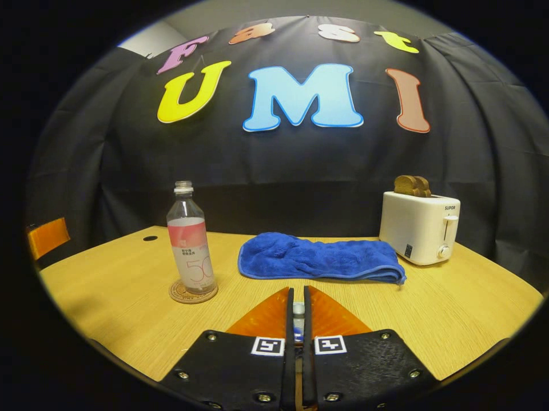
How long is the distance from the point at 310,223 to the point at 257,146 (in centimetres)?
31.7

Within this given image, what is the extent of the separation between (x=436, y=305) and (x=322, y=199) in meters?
0.439

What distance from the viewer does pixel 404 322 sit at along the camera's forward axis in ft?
0.462

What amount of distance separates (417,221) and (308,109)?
1.540 feet

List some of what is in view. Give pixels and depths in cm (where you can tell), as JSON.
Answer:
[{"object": "bottle", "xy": [190, 252], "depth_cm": 23.7}, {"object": "wooden table", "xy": [444, 309]}, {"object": "white toaster", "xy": [420, 228], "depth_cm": 27.7}, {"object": "blue towel", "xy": [318, 257], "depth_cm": 34.4}]

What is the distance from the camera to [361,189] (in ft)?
1.657

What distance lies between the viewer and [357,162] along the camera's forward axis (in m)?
0.494

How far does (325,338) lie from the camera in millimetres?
61

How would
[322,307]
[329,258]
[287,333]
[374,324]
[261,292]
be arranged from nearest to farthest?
[287,333] → [322,307] → [374,324] → [261,292] → [329,258]

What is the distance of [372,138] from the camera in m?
0.474

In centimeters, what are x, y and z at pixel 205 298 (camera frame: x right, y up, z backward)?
(-11.3, -16.2, -23.7)

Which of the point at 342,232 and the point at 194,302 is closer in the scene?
the point at 194,302

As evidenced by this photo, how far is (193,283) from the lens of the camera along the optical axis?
0.242 metres

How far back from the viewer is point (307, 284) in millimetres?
286

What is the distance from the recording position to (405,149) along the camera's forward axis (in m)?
0.461

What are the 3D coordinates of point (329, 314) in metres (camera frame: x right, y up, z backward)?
(0.032, -0.077, -0.090)

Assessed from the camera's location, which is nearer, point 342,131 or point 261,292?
point 261,292

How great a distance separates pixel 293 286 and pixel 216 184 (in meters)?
0.442
